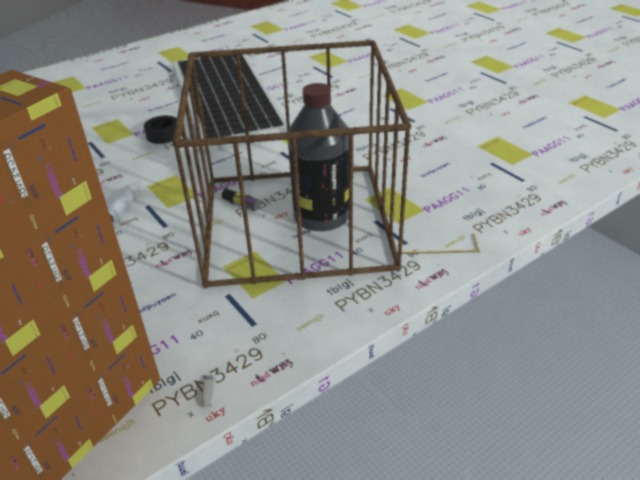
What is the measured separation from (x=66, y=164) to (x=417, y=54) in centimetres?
83.3

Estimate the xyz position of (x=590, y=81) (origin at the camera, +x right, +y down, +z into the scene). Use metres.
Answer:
(0.437, -0.256, 0.998)

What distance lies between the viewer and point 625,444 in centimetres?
147.5

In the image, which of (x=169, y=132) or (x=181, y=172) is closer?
(x=181, y=172)

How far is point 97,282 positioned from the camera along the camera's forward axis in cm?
45.2

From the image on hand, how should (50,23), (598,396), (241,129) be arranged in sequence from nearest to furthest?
(241,129), (598,396), (50,23)

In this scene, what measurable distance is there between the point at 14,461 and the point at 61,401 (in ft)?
0.161

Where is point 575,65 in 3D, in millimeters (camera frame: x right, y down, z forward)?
(432, -295, 1047)

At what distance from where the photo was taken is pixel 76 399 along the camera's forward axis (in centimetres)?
47.2

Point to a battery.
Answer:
(236, 200)

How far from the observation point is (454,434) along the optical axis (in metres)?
1.511

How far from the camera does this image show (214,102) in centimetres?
94.6

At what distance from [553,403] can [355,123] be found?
103.2 centimetres

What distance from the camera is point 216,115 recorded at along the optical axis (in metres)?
0.913

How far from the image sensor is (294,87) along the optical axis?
1016mm

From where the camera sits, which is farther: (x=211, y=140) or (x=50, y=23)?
(x=50, y=23)

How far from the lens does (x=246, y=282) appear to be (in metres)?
0.650

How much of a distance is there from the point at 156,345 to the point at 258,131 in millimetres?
390

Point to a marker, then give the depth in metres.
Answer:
[123,200], 0.757 metres
